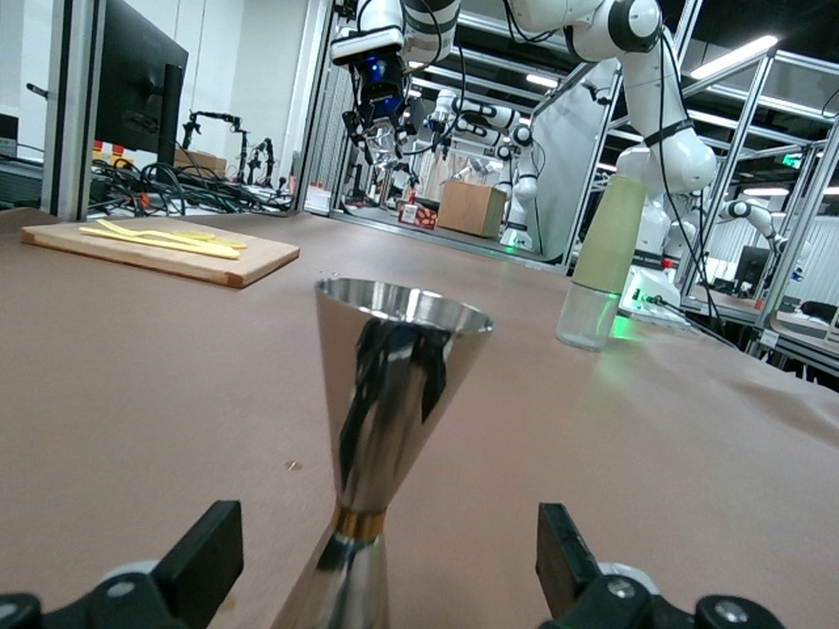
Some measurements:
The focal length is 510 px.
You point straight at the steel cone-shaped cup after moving 5 mm to the right and 61 mm up.
